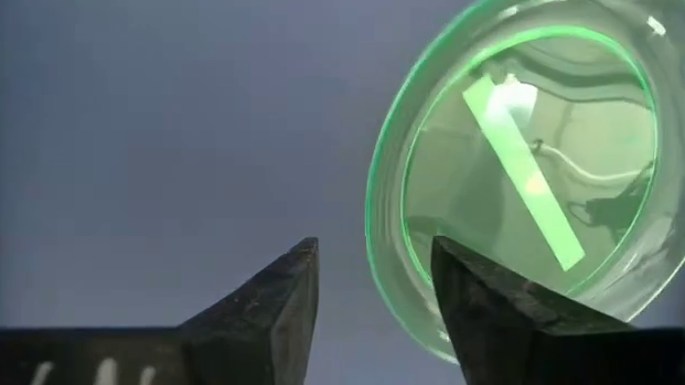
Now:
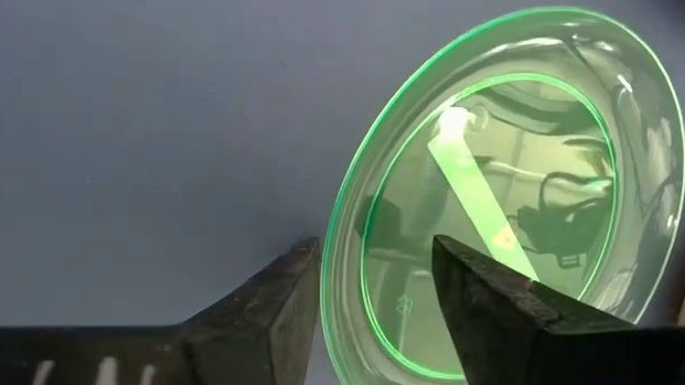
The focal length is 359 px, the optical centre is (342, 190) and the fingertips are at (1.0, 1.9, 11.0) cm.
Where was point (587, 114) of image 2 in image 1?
[624, 69]
